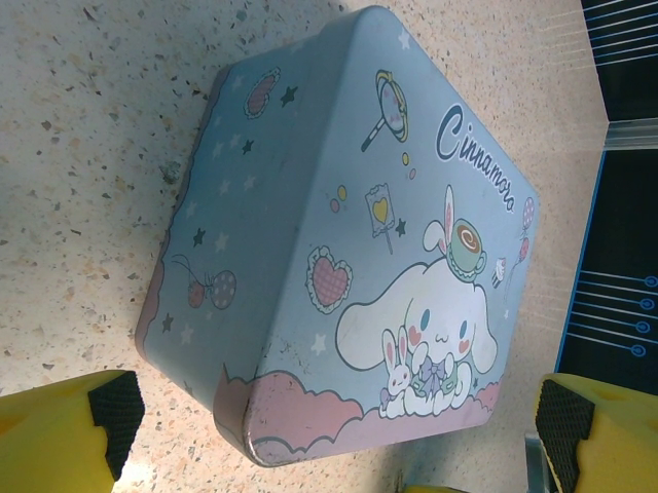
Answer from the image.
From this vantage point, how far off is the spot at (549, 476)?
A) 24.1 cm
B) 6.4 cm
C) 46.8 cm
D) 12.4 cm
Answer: A
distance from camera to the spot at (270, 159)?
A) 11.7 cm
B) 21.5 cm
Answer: A
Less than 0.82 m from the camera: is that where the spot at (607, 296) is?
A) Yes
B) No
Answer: A
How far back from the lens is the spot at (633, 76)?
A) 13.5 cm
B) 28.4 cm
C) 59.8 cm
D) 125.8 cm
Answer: C
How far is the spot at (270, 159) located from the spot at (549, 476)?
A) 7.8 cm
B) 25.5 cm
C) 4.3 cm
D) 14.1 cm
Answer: B
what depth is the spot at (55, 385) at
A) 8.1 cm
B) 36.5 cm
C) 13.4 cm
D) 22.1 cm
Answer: A
